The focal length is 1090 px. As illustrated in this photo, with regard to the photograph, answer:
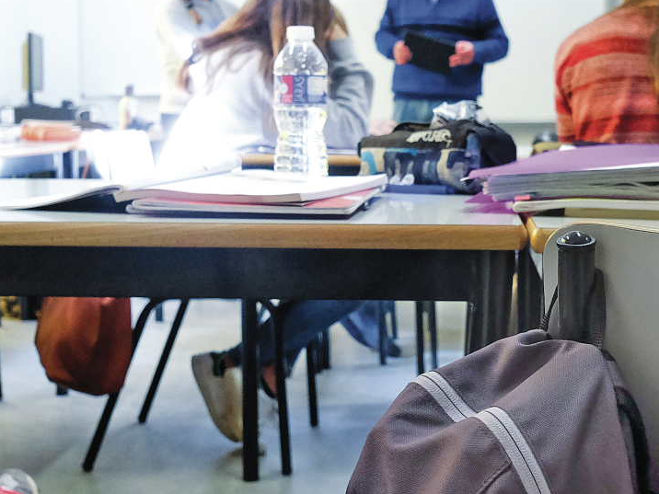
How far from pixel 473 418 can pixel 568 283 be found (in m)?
0.12

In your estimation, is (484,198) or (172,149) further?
(172,149)

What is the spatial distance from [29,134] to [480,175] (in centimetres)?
250

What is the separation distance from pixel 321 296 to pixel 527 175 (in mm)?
264

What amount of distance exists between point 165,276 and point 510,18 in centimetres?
565

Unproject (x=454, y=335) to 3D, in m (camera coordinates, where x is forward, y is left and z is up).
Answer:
(3.92, -0.45, -0.32)

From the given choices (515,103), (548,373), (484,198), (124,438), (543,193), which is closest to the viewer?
(548,373)

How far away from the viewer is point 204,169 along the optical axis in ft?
5.60

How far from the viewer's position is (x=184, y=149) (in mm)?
3366

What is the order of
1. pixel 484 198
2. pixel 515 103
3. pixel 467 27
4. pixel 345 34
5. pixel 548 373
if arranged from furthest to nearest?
pixel 515 103 > pixel 467 27 > pixel 345 34 > pixel 484 198 > pixel 548 373

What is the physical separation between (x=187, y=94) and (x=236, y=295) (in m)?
3.63

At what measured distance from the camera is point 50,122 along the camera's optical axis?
4177 mm

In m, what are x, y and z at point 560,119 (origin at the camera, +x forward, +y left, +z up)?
(2.48, -0.52, 0.28)

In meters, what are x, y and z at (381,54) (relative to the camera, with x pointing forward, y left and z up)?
(5.83, -0.27, 1.00)

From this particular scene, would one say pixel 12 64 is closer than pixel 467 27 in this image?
No

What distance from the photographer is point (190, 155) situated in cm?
332

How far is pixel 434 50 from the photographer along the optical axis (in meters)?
5.05

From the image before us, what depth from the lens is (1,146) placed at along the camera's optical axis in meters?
3.59

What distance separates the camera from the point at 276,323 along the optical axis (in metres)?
2.51

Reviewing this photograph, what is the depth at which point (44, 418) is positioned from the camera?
288cm

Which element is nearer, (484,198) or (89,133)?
(484,198)

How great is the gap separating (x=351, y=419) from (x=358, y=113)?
0.89m

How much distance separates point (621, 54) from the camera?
229 cm
